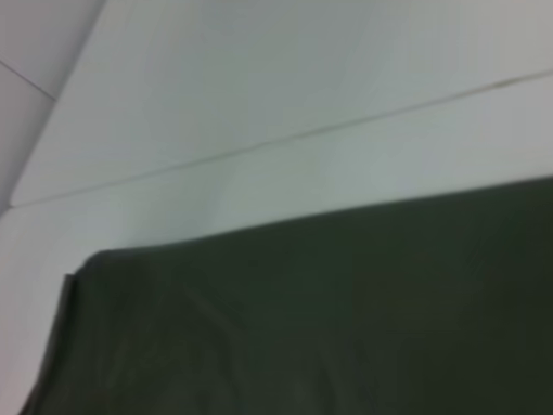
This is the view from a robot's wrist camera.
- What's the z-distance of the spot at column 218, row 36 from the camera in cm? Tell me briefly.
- 72 cm, roughly.
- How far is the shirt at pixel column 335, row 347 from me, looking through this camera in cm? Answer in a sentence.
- I'd estimate 39 cm.
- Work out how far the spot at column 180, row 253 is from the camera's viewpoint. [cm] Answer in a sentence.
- That's 55 cm.
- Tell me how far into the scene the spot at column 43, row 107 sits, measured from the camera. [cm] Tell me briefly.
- Roughly 99 cm.
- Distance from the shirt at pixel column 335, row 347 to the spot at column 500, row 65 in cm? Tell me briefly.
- Close to 21 cm.
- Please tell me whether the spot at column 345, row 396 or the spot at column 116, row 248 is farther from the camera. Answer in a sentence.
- The spot at column 116, row 248 is further away.
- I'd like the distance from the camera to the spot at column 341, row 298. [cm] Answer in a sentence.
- I'd estimate 41 cm.
